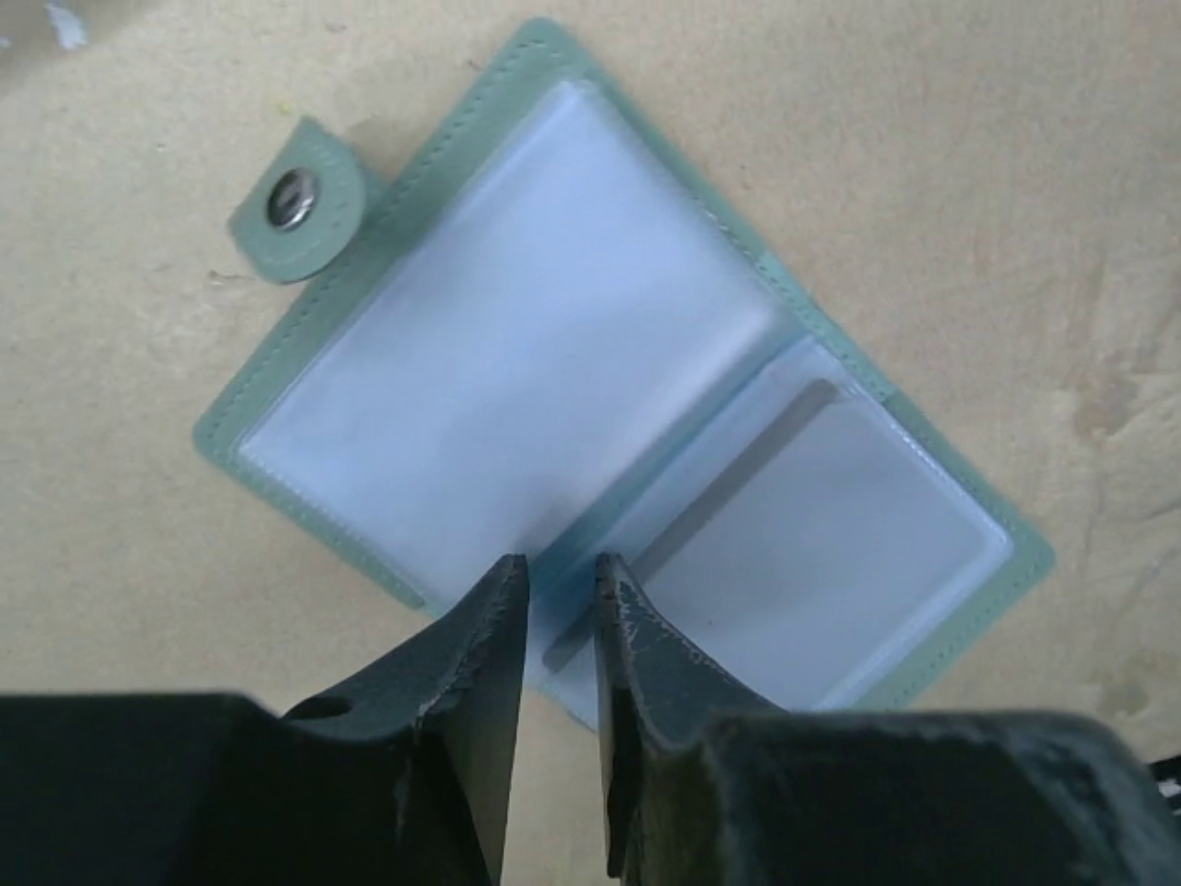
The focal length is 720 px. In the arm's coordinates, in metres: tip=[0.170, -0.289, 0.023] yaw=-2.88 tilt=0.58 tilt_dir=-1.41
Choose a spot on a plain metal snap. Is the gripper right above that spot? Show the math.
Plain metal snap: pixel (298, 189)
Where the gripper would land: (559, 553)
Error right in the image: about -0.038 m
Error up in the image: about 0.071 m
Image right, in the arm's axes = (cos(yaw), sin(yaw)) = (cos(-2.88), sin(-2.88)) = (-0.966, -0.259)
Image up, in the arm's axes = (-sin(yaw), cos(yaw)) = (0.259, -0.966)
Move = error right * image right + error up * image up = -0.038 * (-0.966, -0.259) + 0.071 * (0.259, -0.966) = (0.055, -0.059) m
New position = tip + move = (0.170, -0.289) + (0.055, -0.059) = (0.225, -0.348) m
Length of the move = sqrt(0.055^2 + (-0.059)^2) = 0.081 m
Lined up (within 0.02 m)? 0.081 >= 0.02, so no
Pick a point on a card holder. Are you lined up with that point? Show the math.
Card holder: pixel (550, 359)
Where the gripper would land: (559, 553)
Error right in the image: about -0.002 m
Error up in the image: about 0.042 m
Image right, in the arm's axes = (cos(yaw), sin(yaw)) = (cos(-2.88), sin(-2.88)) = (-0.966, -0.259)
Image up, in the arm's axes = (-sin(yaw), cos(yaw)) = (0.259, -0.966)
Move = error right * image right + error up * image up = -0.002 * (-0.966, -0.259) + 0.042 * (0.259, -0.966) = (0.013, -0.040) m
New position = tip + move = (0.170, -0.289) + (0.013, -0.040) = (0.183, -0.329) m
Length of the move = sqrt(0.013^2 + (-0.040)^2) = 0.042 m
Lined up (within 0.02 m)? 0.042 >= 0.02, so no
